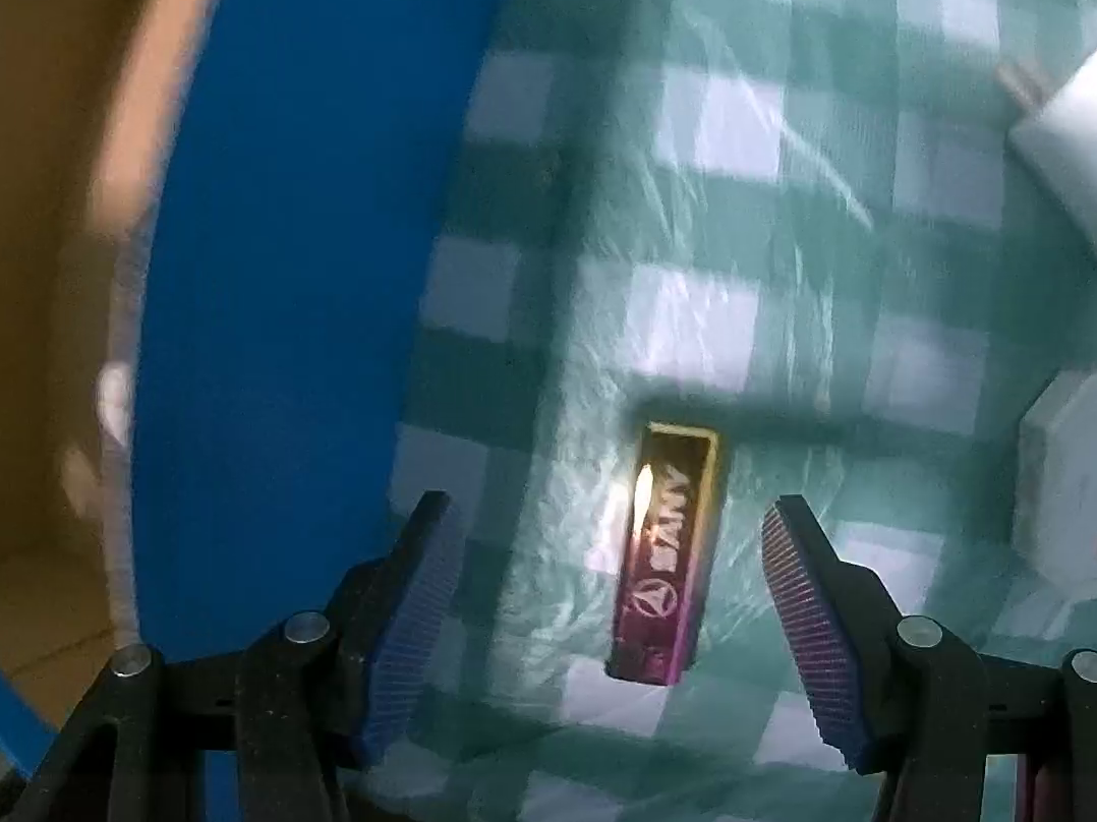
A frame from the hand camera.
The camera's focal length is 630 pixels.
Distance from the tabletop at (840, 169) to the shiny purple bar at (672, 558)? Use cm. Roughly is fine. -> 12 cm
Please check if the shiny purple bar's width goes beyond 6 cm. Answer yes or no. -> No
How far from the camera would you say the tabletop is? Use cm. Roughly is fine. -> 17 cm
